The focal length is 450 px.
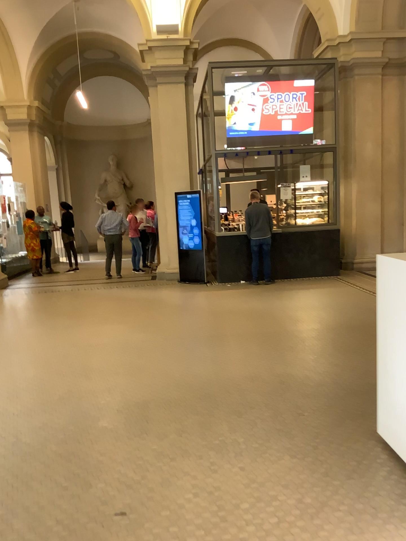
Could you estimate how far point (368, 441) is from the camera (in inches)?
109

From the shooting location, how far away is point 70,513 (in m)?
2.24

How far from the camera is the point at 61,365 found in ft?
14.3

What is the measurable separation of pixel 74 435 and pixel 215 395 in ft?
3.63

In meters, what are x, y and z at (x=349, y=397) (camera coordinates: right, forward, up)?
(1.09, 3.39, -0.97)

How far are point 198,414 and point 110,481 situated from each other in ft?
2.96

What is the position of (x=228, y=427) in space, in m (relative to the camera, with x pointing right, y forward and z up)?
(0.17, 3.03, -1.07)

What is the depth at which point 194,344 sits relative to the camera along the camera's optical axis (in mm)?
4832

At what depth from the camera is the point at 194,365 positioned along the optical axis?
13.8ft

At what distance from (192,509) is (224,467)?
1.28 ft

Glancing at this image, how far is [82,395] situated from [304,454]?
6.16ft

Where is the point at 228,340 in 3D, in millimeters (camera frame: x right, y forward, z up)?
(268, 4914, -780)

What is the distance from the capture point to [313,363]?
411 cm

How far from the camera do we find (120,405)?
343cm

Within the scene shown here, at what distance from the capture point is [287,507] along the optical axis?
7.25 ft

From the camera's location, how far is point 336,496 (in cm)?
227
